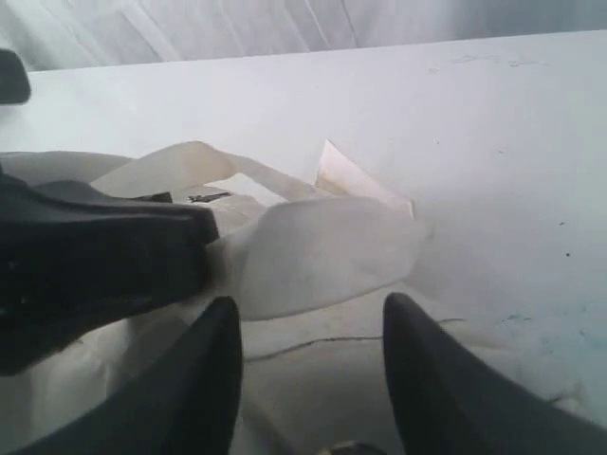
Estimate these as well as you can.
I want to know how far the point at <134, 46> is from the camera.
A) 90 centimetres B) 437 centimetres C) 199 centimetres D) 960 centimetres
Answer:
A
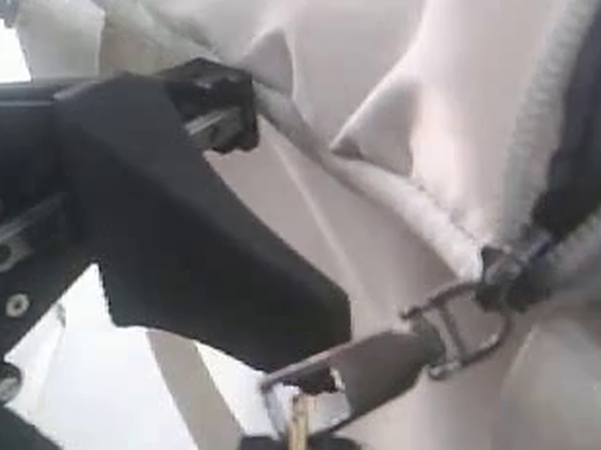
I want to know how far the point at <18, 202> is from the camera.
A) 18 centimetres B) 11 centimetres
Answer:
A
